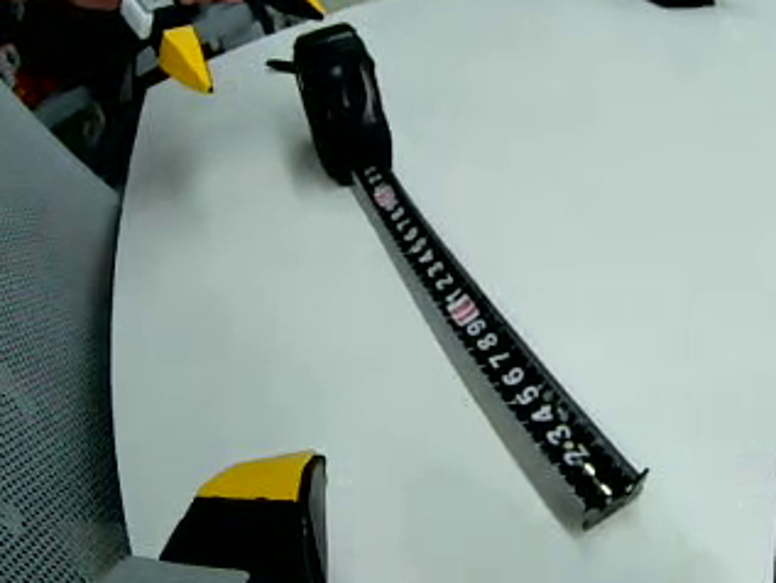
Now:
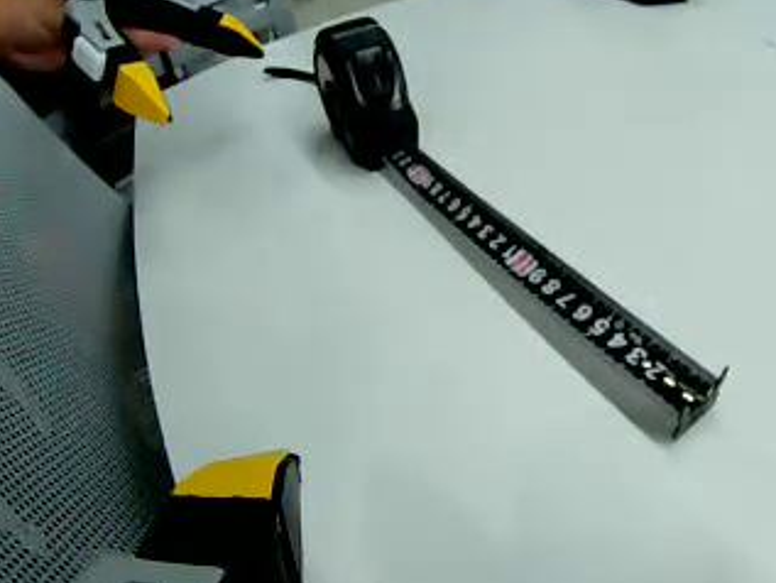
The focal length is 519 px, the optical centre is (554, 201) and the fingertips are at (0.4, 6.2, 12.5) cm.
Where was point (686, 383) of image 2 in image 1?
[606, 473]
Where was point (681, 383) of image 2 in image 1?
[601, 473]
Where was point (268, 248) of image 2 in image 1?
[233, 261]
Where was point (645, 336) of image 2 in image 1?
[571, 414]
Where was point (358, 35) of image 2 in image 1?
[332, 44]
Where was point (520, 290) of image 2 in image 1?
[455, 341]
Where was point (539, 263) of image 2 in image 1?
[480, 313]
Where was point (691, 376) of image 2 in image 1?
[613, 466]
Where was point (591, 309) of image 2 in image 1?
[522, 374]
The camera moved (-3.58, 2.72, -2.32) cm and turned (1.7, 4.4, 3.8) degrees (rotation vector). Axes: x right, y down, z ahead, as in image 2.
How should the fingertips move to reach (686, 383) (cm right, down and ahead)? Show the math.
In image 1: (606, 473)
Lens distortion: too large to triangulate
Estimated depth ≈ 17.3 cm
Right of the camera ≈ 4.7 cm
Down from the camera ≈ 6.5 cm
From the fingertips = (right, down, depth) - fingertips = (4.7, 6.5, 17.3) - (0.4, 6.2, 12.5) = (4.3, 0.3, 4.8) cm
If I closed now, would that point be between the fingertips? no
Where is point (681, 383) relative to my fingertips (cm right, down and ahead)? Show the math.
In image 1: (601, 473)
Lens distortion: too large to triangulate
Estimated depth ≈ 17.3 cm
Right of the camera ≈ 4.5 cm
Down from the camera ≈ 6.4 cm
From the fingertips = (right, down, depth) - fingertips = (4.5, 6.4, 17.3) - (0.4, 6.2, 12.5) = (4.1, 0.2, 4.8) cm
If I closed now, would that point be between the fingertips? no
